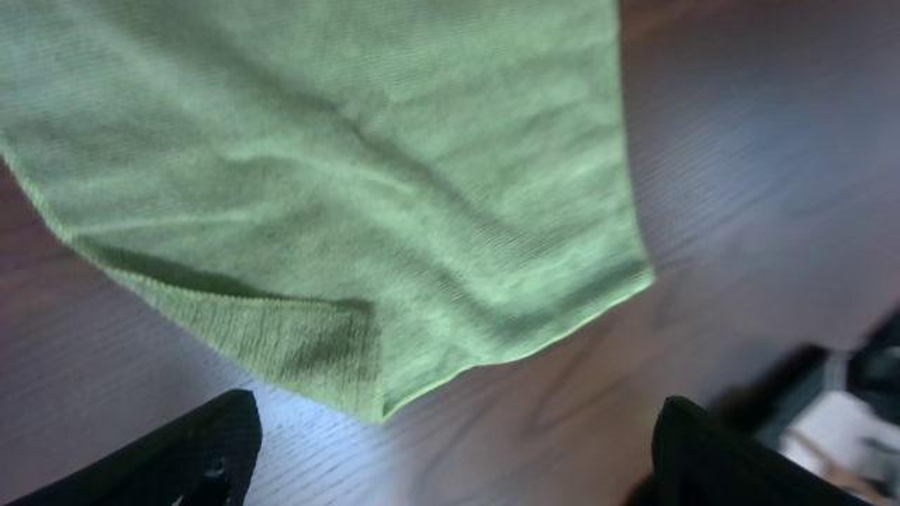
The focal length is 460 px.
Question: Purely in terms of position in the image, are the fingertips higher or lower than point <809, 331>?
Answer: In the image, the fingertips appear lower than point <809, 331>.

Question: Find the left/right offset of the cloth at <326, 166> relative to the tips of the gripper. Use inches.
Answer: Roughly 2.4 inches to the left.

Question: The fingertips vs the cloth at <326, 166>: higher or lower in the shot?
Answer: The fingertips are lower in the shot.

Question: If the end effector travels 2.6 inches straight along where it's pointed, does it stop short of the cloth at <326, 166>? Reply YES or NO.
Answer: YES

